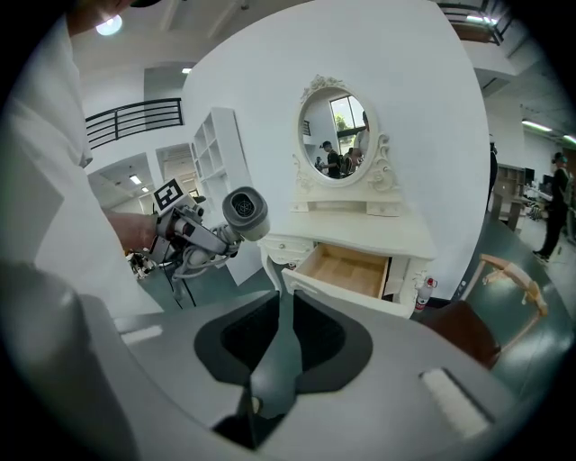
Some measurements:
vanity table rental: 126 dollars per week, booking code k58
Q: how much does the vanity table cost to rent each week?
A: 126 dollars
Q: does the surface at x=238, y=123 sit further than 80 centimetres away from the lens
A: yes
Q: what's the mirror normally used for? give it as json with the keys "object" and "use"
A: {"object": "mirror", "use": "looking at your reflection"}
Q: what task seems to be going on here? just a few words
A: putting a hair dryer in a drawer
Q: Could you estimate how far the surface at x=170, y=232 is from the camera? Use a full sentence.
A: The distance between the lens and the surface at x=170, y=232 is 20 centimetres.
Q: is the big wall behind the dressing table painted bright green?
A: no, that wall is white.
